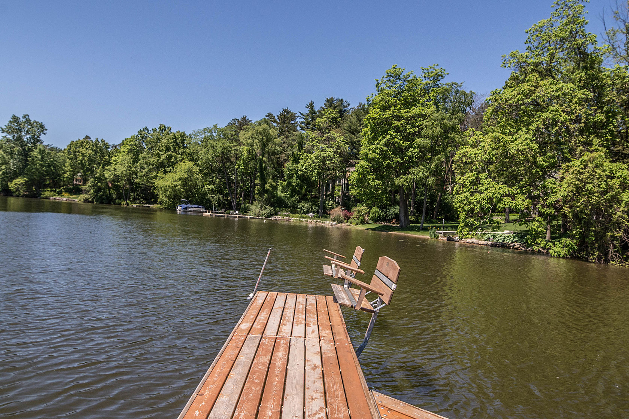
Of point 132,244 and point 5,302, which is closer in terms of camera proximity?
point 5,302

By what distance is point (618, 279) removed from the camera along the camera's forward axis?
15555 mm

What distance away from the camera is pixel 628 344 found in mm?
7785

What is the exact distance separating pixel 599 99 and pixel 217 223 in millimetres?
32605

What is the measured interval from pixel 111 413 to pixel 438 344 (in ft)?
18.6

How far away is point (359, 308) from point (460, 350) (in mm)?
2625

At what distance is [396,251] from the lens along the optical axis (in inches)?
830

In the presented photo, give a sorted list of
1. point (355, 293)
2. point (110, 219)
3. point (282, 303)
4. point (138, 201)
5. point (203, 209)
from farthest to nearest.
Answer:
point (138, 201)
point (203, 209)
point (110, 219)
point (355, 293)
point (282, 303)

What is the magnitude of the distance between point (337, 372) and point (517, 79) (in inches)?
1151

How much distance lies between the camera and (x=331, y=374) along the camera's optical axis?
12.2 feet

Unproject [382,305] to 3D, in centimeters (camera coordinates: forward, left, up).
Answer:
(586, -109, -155)

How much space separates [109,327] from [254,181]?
55.7m

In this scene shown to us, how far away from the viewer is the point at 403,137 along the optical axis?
38.2m

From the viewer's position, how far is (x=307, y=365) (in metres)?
3.92

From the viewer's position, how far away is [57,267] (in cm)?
1234

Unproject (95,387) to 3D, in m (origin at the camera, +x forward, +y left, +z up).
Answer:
(5.03, 3.02, -2.46)

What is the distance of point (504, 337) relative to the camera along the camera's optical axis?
25.6ft

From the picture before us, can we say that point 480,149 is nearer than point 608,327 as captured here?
No

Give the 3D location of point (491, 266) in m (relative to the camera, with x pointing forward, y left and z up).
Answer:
(17.17, -8.35, -2.71)

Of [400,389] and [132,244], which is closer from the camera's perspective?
[400,389]

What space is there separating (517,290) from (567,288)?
7.70ft

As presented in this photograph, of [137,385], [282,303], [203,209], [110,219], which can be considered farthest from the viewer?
[203,209]

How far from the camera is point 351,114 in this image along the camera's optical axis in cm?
5738
